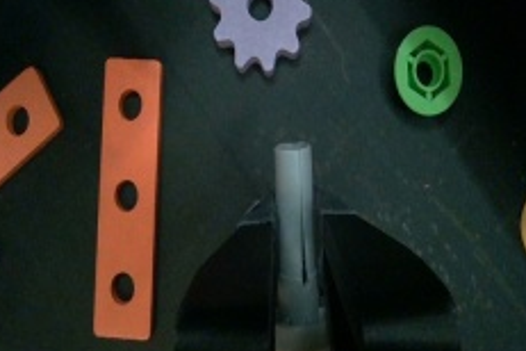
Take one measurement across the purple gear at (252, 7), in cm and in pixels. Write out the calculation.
Real size ≈ 4.5 cm
Edge pixels: (218, 12), (304, 1)
Apparent size = √((304 - 218)² + (12 - 1)²) = 87 px
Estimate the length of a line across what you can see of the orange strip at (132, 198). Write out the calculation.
Real size ≈ 3.0 cm
Edge pixels: (101, 197), (156, 200)
Apparent size = √((156 - 101)² + (200 - 197)²) = 55 px
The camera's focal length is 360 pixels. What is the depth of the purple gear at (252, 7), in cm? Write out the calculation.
Distance from the camera = focal length · real size / apparent size = 360 · 4.5 / 87 = 18.6 cm
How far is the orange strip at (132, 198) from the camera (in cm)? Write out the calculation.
Distance from the camera = focal length · real size / apparent size = 360 · 3.0 / 55 = 19.6 cm
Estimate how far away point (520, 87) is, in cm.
18.9
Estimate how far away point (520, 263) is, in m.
0.186
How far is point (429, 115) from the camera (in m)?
0.190
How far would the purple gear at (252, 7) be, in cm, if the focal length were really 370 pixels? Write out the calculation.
Distance from the camera = focal length · real size / apparent size = 370 · 4.5 / 87 = 19.1 cm
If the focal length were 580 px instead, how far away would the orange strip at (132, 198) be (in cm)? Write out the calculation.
Distance from the camera = focal length · real size / apparent size = 580 · 3.0 / 55 = 31.6 cm
